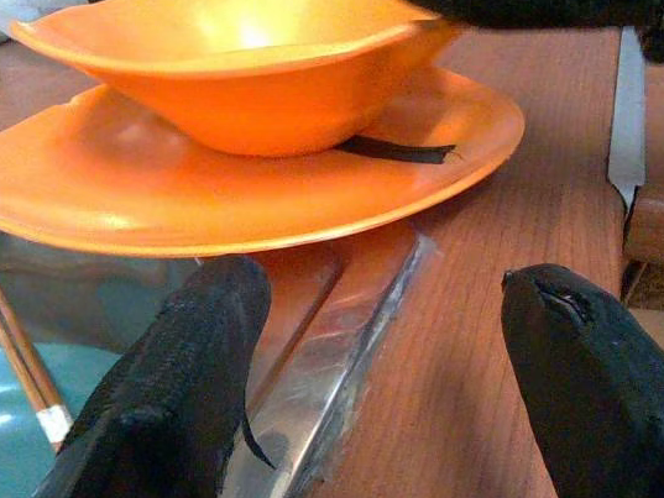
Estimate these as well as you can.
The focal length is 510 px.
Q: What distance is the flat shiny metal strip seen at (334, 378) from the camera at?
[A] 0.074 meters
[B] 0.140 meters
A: B
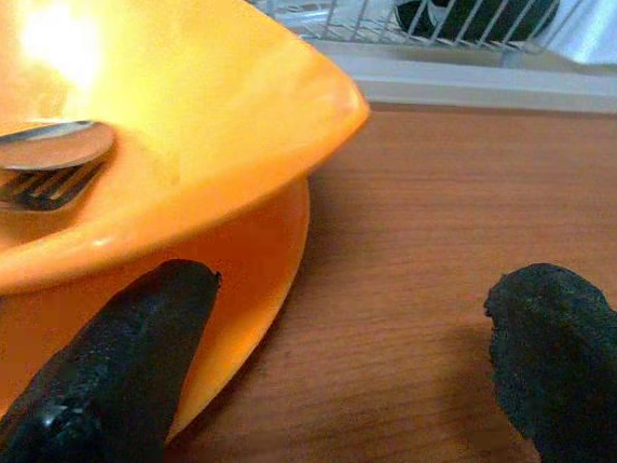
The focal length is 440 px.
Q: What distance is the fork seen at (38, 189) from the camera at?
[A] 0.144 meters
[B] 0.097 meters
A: A
